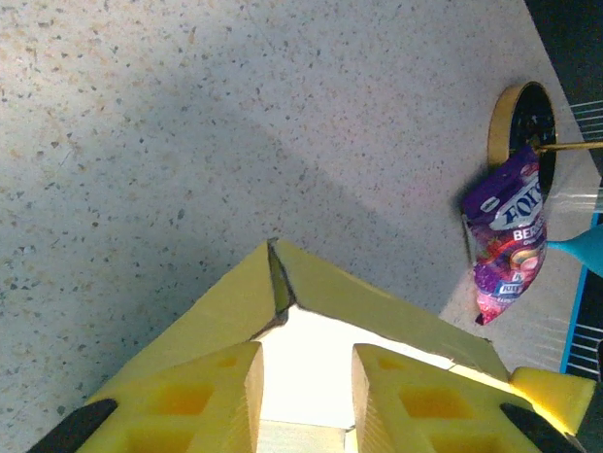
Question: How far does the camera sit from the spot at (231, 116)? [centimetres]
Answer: 21.4

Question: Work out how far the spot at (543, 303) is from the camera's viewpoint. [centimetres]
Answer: 55.8

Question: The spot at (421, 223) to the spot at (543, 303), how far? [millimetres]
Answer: 352

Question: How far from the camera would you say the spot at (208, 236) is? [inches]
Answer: 8.3

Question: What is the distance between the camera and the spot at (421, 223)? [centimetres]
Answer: 34.2

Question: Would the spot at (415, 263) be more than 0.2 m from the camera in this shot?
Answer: Yes.

